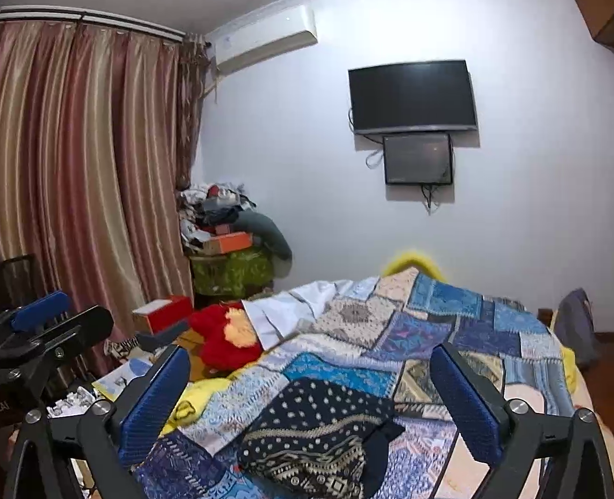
Let me know the depth of point (368,143). Answer in inches.
Measured from the camera, point (368,143) is 65.8 inches away.
Give the pixel coordinates of the red plush toy.
(223,333)
Taking depth into account, what's the distance between point (348,311) and point (323,326), in inches?
The vector from point (348,311) to point (323,326) has a length of 3.9 inches.
